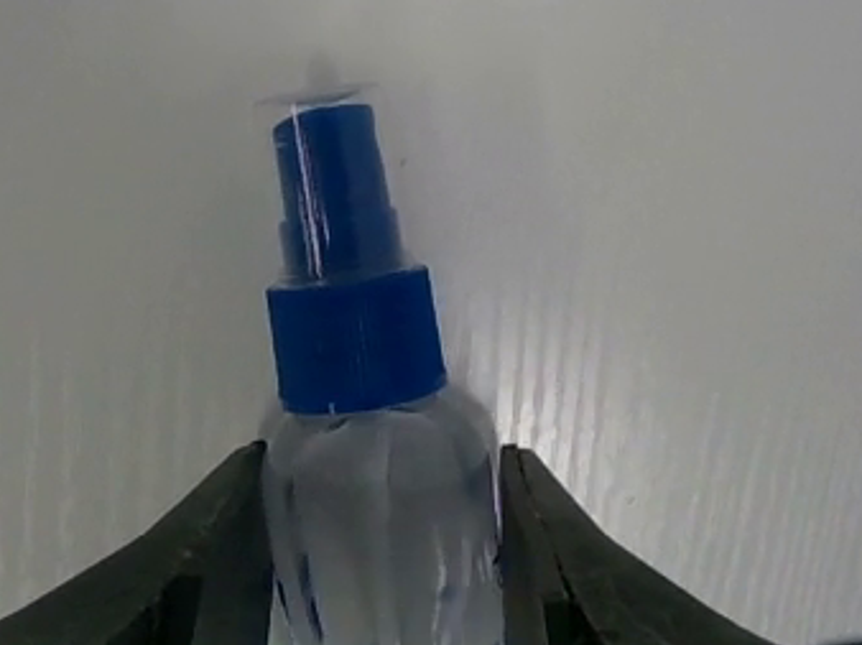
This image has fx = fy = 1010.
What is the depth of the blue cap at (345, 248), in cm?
12.9
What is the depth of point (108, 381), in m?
0.147
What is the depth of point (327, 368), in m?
0.127
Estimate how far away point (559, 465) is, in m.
0.159
